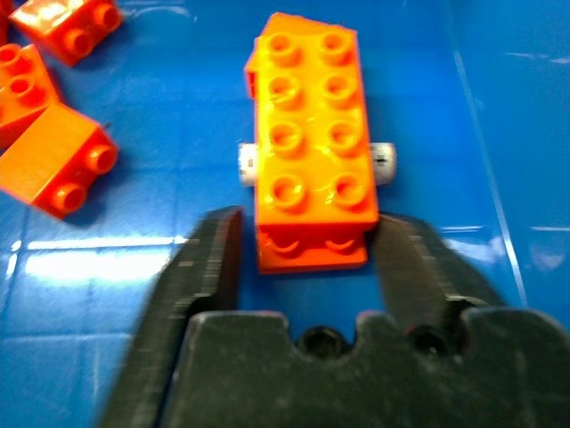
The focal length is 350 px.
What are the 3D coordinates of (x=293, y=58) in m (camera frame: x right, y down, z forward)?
(0.004, -0.044, 0.099)

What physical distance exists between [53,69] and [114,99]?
1.12 inches

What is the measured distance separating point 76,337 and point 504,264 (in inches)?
5.04

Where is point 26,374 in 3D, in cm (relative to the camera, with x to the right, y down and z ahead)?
(-7.0, 4.5, 9.5)

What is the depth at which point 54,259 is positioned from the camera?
0.11m

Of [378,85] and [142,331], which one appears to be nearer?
[142,331]

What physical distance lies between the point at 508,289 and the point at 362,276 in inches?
1.70

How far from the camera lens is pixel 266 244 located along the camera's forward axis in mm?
98

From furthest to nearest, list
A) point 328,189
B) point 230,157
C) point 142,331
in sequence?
point 230,157
point 328,189
point 142,331

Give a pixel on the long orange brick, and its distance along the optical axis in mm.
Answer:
(313, 135), 93 mm

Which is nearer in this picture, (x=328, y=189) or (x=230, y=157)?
(x=328, y=189)

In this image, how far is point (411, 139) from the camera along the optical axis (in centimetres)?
12.0

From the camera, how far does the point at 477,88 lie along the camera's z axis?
5.03 inches

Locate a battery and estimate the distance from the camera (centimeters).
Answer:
(386,164), 10.4 centimeters

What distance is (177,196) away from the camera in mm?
114

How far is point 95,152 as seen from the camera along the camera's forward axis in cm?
10.5

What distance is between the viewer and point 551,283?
10.3cm

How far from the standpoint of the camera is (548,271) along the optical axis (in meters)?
0.10
